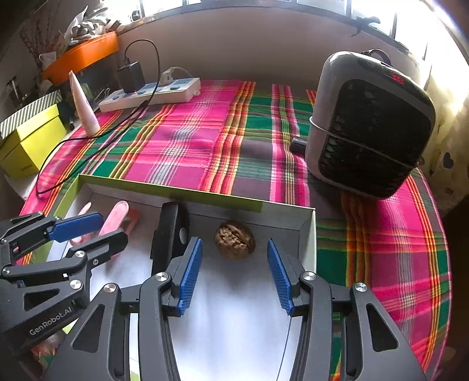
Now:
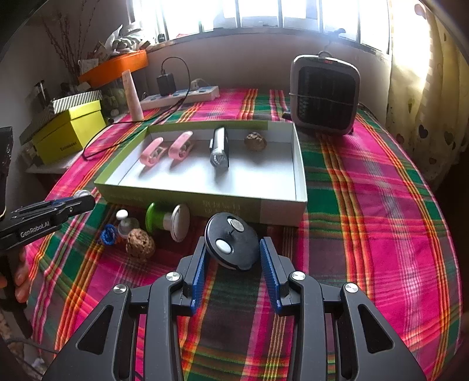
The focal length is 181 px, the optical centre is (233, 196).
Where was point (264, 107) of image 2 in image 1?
[262, 120]
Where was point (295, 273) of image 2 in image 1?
on the gripper
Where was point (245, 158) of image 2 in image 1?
[215, 271]
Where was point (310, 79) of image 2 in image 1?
[360, 109]
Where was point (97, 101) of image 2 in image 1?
[54, 106]
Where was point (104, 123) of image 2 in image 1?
[64, 131]
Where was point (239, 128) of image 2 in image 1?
[208, 203]
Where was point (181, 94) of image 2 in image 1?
[147, 92]
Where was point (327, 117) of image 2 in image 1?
[367, 177]
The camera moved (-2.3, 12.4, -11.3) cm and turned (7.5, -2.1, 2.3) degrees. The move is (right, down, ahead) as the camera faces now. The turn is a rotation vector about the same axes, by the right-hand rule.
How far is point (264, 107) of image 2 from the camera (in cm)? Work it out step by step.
Same point in image 1: (262, 120)
Lens distortion: too large to triangulate
Depth ~ 36.9 cm
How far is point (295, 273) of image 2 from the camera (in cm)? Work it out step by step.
Same point in image 1: it moves with the camera, so can't triangulate
Depth ~ 7.9 cm
